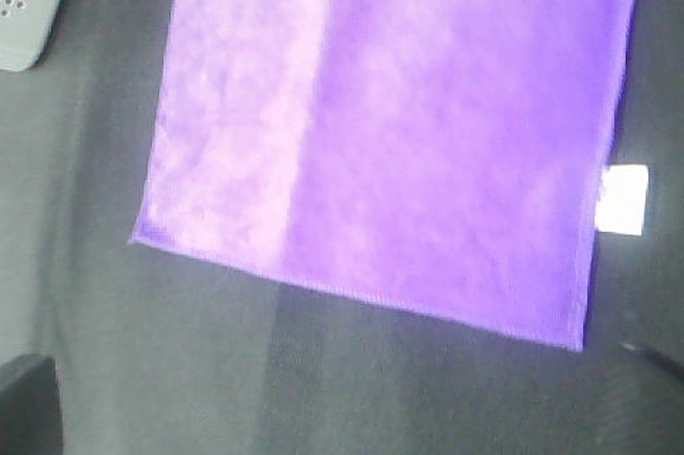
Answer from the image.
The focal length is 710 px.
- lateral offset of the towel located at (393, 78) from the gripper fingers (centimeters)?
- Right 3.7 cm
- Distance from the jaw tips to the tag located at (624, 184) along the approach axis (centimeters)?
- ~15.4 cm
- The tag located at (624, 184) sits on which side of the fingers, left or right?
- Right
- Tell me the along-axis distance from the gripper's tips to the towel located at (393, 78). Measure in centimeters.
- ~24.0 cm
